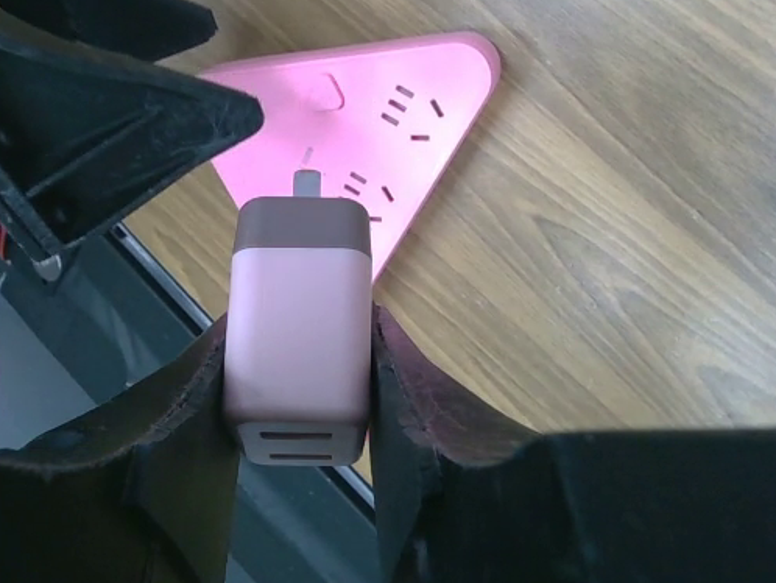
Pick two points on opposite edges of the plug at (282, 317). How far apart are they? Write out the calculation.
Actual size ≈ 2.6 cm
Edge pixels: (227, 316), (369, 320)
Apparent size = √((369 - 227)² + (320 - 316)²) = 142 px
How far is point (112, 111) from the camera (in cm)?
18.8
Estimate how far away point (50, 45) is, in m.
0.168
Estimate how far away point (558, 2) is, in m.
0.234
